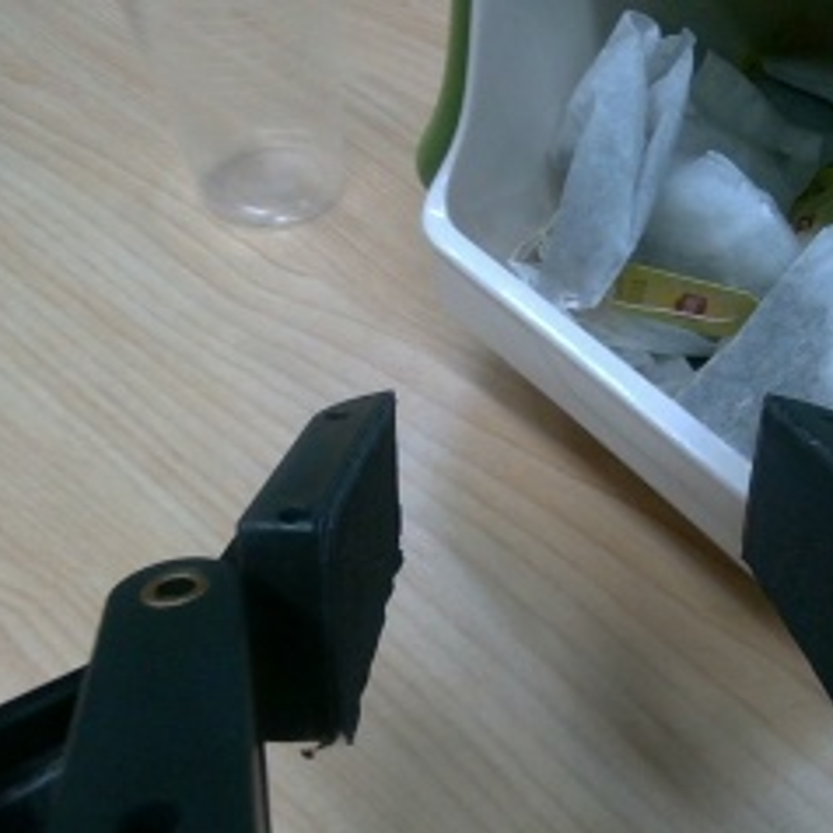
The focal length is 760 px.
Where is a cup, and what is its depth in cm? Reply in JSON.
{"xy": [246, 54], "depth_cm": 19.6}
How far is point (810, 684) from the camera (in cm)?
16.5
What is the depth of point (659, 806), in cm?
15.0
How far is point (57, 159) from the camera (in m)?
0.27
